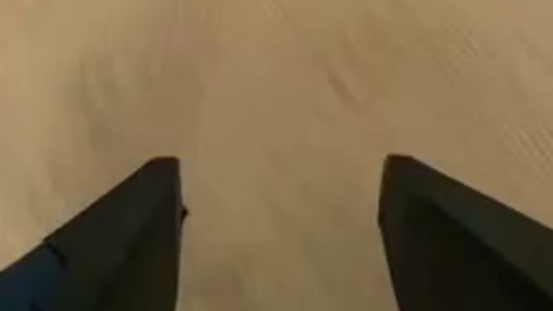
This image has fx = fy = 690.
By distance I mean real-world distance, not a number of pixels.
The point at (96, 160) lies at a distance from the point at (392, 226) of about 5.5 centimeters.
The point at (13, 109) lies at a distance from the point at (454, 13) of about 8.3 centimeters.
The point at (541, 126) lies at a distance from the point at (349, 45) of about 3.6 centimeters.
